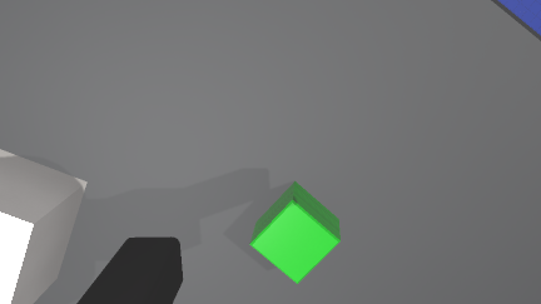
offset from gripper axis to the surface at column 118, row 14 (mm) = left: 93, up: 45
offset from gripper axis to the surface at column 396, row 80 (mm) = right: 25, up: 18
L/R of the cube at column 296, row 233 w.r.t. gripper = left
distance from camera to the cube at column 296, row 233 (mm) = 243
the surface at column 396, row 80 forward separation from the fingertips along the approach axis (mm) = 140
